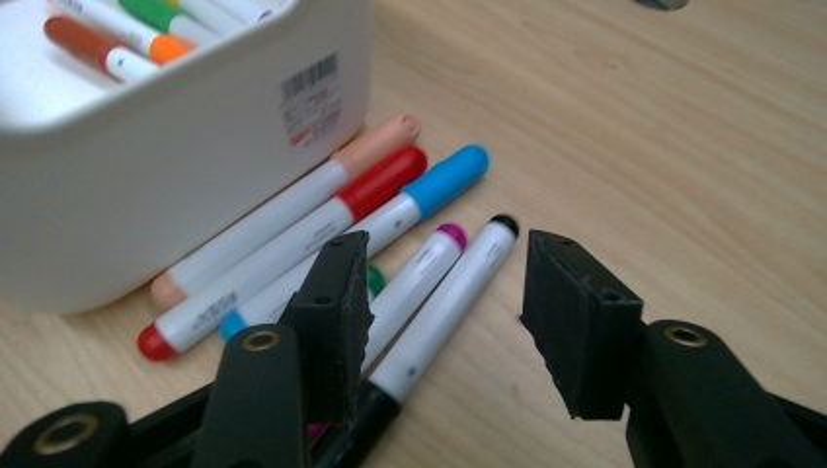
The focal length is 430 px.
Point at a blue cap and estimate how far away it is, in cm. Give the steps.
Pixel: (457, 170)
Endpoints: (439, 164), (461, 194)
Apparent size = sqrt((461 - 439)^2 + (194 - 164)^2) = 37 px
Physical size: about 1.6 cm
Depth = focal length * physical size / apparent size = 430 * 1.6 / 37 = 18.6 cm
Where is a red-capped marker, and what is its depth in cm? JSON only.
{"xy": [194, 316], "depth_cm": 14.9}
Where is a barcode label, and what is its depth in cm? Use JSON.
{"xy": [322, 69], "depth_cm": 14.7}
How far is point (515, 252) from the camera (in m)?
0.187
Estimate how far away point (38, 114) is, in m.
0.202
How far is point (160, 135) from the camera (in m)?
0.117
